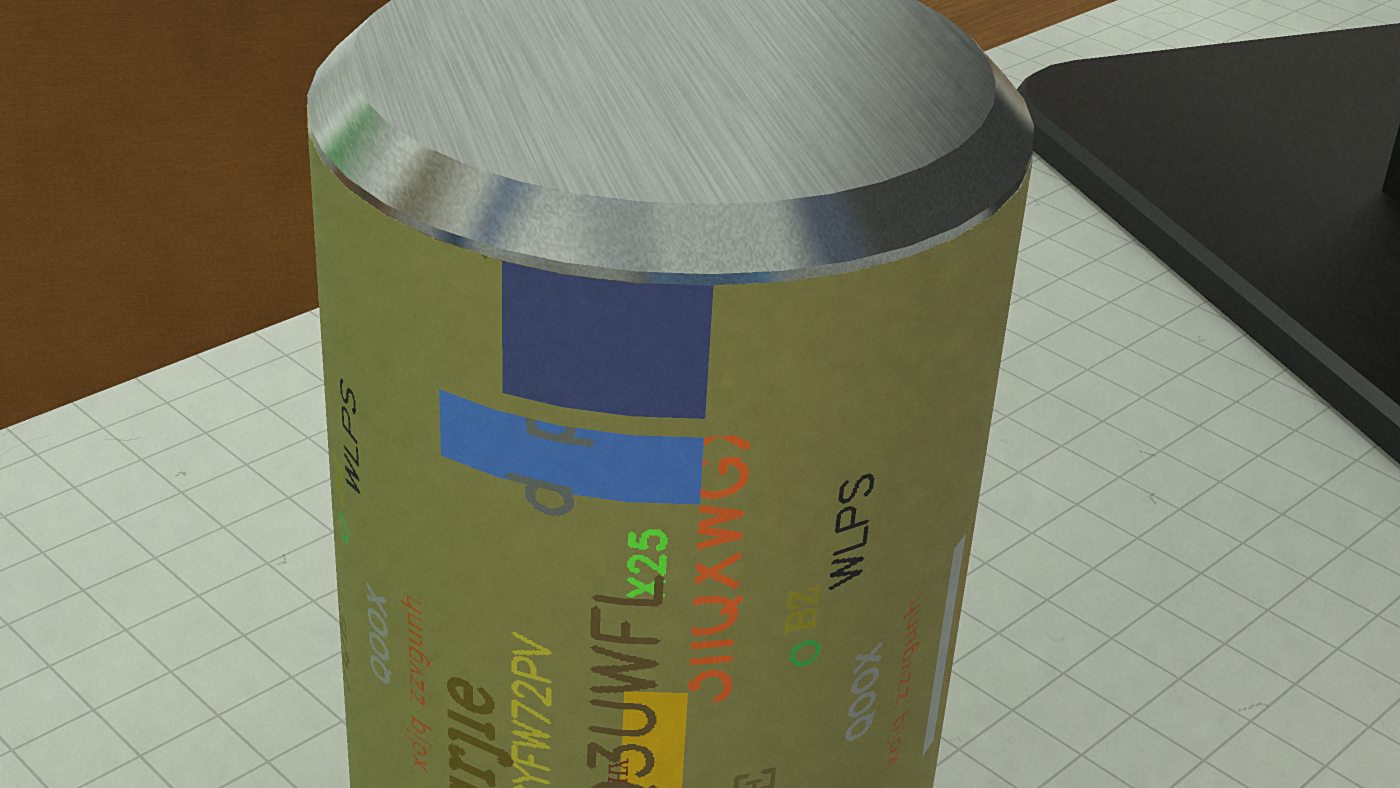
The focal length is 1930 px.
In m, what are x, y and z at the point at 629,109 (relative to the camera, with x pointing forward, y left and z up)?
(0.165, 0.006, 0.024)

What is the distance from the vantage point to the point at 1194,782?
27.4cm

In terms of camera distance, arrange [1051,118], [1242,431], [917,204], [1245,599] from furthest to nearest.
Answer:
[1051,118] > [1242,431] > [1245,599] > [917,204]

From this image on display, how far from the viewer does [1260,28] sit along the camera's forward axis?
52.1 centimetres

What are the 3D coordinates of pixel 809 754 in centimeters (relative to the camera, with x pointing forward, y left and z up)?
(18.2, -1.0, -3.4)

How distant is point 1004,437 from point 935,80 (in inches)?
7.08

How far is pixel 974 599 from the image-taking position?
307 mm

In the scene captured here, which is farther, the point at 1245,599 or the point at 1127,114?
the point at 1127,114

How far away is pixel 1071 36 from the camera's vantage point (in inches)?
20.03

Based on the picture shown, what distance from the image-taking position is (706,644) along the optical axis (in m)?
0.170

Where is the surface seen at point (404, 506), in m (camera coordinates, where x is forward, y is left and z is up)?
(0.172, 0.026, -0.010)

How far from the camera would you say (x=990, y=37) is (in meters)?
2.173

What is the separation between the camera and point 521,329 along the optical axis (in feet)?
0.507

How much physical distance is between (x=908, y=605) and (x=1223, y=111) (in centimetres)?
29.9

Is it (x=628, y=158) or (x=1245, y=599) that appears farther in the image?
(x=1245, y=599)

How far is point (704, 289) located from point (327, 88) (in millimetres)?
43

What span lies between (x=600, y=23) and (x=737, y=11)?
0.014 m

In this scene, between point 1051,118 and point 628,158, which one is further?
point 1051,118

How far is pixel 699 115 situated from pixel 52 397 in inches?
47.10

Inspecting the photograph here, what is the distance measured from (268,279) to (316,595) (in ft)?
3.300

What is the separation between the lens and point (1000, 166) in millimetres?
165

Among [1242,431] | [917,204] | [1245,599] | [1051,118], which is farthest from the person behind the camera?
[1051,118]

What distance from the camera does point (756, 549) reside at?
0.165 metres
